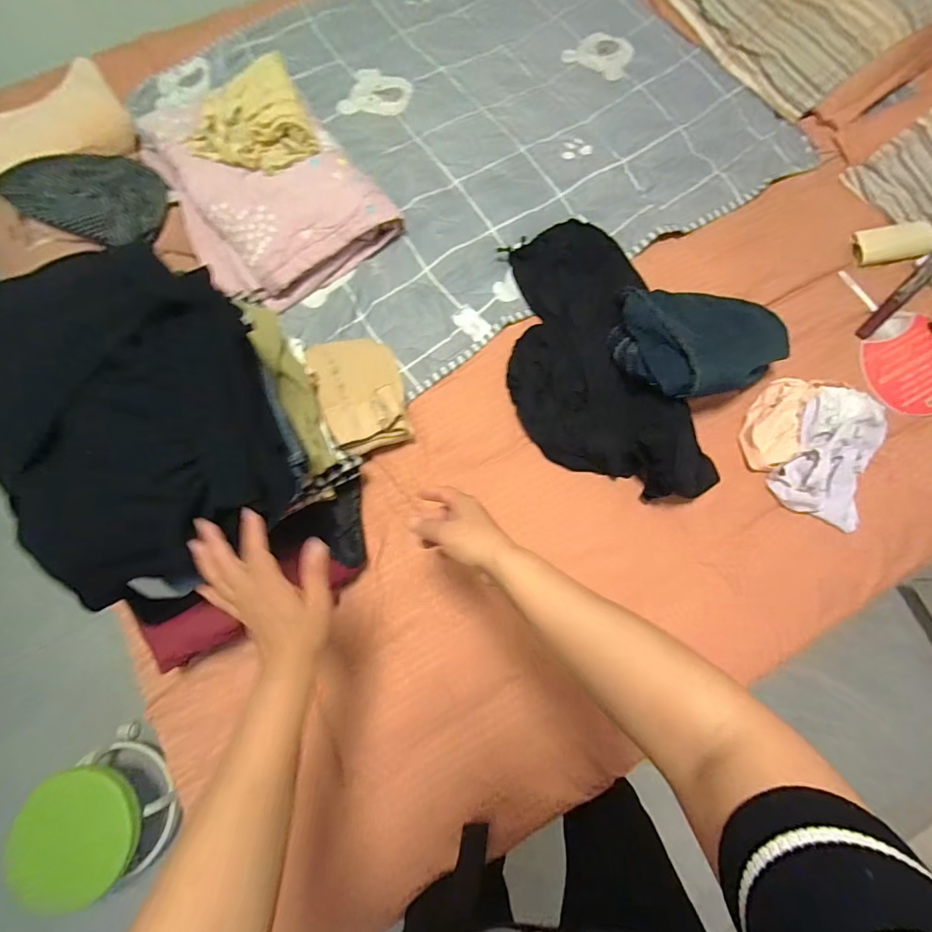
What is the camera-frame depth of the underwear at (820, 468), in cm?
75.5
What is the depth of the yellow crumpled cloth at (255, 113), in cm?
78.9
